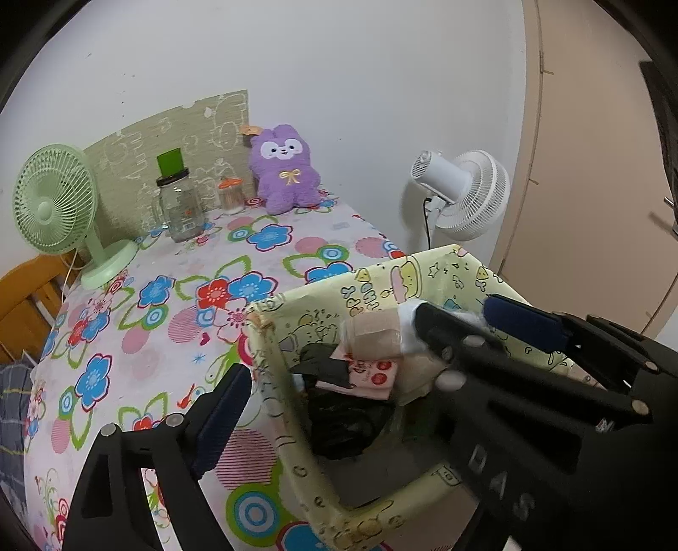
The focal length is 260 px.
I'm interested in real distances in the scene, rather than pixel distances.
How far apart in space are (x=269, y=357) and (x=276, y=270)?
23.3 cm

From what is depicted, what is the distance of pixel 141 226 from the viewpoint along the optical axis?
49.9cm

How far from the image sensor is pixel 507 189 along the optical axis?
53.9 centimetres

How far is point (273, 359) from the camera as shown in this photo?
0.160 metres

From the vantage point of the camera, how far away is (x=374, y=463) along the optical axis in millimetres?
170

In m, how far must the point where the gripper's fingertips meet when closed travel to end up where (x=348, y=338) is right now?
0.022

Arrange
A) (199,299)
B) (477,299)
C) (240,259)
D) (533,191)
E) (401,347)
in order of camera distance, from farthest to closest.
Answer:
(533,191), (240,259), (199,299), (477,299), (401,347)

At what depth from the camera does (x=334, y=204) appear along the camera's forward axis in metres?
0.536

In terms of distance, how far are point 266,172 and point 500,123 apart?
0.939 m

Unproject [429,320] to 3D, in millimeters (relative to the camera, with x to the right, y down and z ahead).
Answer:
(40, 11, 116)

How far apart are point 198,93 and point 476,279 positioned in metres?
0.638

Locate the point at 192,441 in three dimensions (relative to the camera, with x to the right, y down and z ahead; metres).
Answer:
(-0.046, 0.045, 0.062)

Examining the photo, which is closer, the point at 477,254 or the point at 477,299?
the point at 477,299

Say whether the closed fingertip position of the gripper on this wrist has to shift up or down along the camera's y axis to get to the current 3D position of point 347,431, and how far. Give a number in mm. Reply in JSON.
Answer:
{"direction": "down", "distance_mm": 36}

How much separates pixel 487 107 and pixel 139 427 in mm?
1231

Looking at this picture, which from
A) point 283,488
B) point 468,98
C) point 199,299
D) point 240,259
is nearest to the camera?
point 283,488

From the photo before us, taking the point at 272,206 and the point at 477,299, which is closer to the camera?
the point at 477,299

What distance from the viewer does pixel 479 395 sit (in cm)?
5.3

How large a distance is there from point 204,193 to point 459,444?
67.5 centimetres

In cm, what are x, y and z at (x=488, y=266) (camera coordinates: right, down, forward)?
(77.0, -15.8, 121.1)

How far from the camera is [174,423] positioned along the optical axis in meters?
0.067

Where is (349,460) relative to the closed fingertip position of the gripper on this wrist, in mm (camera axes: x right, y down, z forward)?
(6, 91, 42)

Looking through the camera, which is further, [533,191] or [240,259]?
[533,191]

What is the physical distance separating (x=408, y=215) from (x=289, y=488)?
86.0 cm

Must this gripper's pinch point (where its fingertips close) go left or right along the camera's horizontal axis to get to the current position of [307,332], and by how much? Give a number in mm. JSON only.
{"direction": "left", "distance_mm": 27}

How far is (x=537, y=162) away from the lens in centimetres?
73.5

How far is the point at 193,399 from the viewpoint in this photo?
0.707 ft
